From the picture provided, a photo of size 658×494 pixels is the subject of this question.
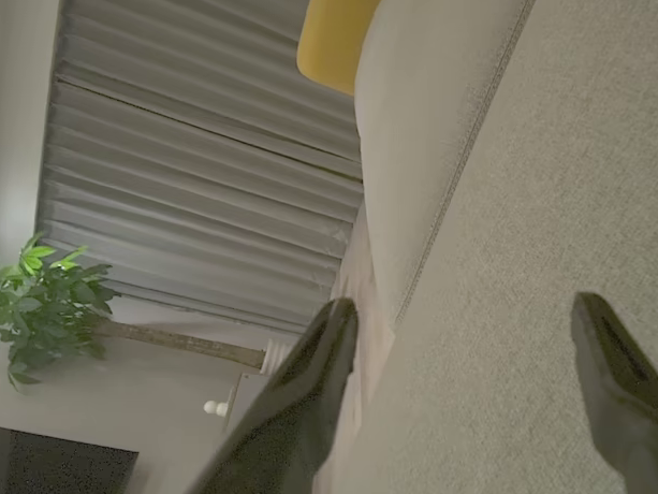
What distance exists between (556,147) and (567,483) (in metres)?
0.155

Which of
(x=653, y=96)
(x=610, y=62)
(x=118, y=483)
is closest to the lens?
(x=653, y=96)

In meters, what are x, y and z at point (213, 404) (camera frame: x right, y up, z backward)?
(-0.664, -0.932, -3.330)

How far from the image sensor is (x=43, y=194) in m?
4.106

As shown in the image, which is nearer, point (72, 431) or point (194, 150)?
point (72, 431)

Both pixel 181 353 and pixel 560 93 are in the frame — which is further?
pixel 181 353

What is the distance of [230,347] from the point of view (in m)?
3.707

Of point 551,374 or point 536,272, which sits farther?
point 536,272

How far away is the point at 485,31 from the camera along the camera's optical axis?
596 millimetres

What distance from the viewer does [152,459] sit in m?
3.110

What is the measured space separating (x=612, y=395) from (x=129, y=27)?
4.018 metres

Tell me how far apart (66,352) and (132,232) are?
968 mm

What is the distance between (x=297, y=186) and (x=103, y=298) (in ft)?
4.601

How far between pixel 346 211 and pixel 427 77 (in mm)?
3246

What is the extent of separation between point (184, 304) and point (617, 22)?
14.320 ft

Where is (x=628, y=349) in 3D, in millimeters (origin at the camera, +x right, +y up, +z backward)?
(49, -17, -79)

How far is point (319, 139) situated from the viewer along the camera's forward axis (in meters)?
3.847

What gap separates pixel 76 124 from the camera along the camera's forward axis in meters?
3.906

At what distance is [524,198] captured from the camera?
0.265 m

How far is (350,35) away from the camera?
2759mm

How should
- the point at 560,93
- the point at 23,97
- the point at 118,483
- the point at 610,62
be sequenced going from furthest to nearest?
1. the point at 23,97
2. the point at 118,483
3. the point at 560,93
4. the point at 610,62

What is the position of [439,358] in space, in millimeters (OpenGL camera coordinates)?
(67, -69, -321)

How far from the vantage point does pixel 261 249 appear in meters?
4.187
